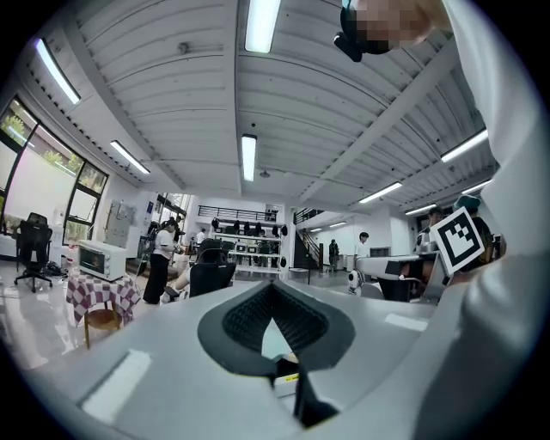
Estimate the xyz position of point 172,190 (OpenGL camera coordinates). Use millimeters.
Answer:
(-3365, 951, -3577)

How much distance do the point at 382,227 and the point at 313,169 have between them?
4.121 meters

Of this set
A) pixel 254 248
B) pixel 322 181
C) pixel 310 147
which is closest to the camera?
pixel 310 147

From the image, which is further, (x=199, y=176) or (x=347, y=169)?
(x=199, y=176)

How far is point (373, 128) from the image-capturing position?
4.645ft

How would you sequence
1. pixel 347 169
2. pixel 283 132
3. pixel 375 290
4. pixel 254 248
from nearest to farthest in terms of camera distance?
pixel 375 290 → pixel 283 132 → pixel 347 169 → pixel 254 248

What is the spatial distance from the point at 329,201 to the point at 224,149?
3827 millimetres

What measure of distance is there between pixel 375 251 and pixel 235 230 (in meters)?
5.485

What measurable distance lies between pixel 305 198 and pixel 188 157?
3395mm

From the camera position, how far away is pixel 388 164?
7.089ft

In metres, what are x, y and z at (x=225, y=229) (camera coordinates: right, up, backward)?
(-1.327, -0.292, -3.383)

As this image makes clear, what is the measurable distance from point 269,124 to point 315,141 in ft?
2.749

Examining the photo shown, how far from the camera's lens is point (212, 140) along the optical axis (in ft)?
6.613

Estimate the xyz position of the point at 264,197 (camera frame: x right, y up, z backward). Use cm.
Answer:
(-34.6, 73.8, -429.9)

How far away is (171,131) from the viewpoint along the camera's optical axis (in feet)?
5.496

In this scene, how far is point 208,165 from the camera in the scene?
2.772 m

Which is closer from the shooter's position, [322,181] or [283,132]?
[283,132]

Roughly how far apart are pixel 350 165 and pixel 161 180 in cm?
533.0

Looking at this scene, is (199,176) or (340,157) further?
(199,176)

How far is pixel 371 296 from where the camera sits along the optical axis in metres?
1.303

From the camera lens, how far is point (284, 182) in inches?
138.96

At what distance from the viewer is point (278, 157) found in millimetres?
2475

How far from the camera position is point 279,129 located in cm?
179.6
